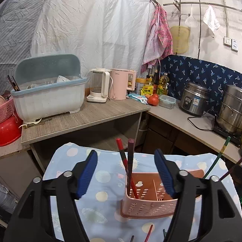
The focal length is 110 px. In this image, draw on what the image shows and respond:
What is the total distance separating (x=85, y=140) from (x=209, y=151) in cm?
93.0

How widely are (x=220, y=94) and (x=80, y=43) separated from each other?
1.295 metres

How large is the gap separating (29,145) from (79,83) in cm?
39.5

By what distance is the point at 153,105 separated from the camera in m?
0.920

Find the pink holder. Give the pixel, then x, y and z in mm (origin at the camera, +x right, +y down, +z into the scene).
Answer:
(149, 206), at (55, 170, 174)

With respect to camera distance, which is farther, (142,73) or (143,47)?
(142,73)

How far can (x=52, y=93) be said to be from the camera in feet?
1.451

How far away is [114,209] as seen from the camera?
0.800 ft

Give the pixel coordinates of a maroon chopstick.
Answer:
[130, 164]

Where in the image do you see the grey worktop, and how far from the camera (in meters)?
(88, 115), 0.593 meters

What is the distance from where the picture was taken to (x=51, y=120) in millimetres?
498

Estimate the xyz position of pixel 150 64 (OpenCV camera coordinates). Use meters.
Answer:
(0.333, -0.638, 1.146)

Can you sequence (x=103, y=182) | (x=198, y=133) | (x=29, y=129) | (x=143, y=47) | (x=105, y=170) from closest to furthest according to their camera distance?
1. (x=103, y=182)
2. (x=105, y=170)
3. (x=29, y=129)
4. (x=198, y=133)
5. (x=143, y=47)

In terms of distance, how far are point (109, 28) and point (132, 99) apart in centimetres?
65.7

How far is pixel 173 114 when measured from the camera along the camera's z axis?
816 millimetres

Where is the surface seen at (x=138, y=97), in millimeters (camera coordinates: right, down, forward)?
(142, -193, 931)

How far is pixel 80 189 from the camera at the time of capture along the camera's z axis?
6.4cm

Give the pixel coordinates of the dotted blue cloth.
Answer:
(106, 219)

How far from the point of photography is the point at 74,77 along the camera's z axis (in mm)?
621

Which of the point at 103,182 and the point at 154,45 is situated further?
the point at 154,45

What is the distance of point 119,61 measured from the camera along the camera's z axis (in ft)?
3.100
